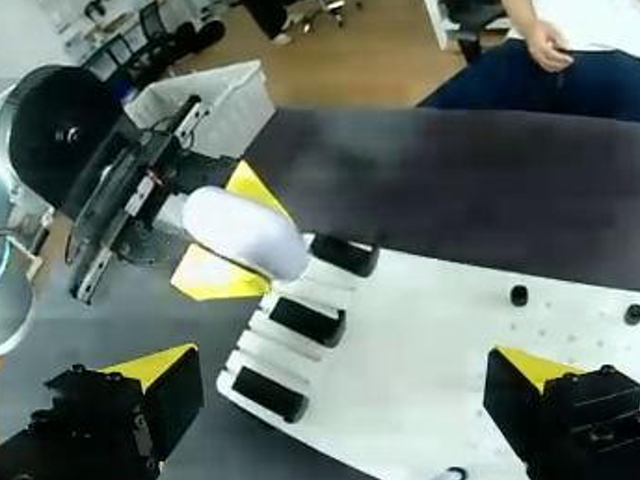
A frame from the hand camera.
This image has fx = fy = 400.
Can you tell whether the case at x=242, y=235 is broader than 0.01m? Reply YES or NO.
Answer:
YES
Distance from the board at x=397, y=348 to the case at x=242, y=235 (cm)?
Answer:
15.5cm
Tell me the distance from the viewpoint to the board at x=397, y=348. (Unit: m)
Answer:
0.255m
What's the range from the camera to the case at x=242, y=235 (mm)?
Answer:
145mm
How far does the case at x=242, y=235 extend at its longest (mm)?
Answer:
56mm
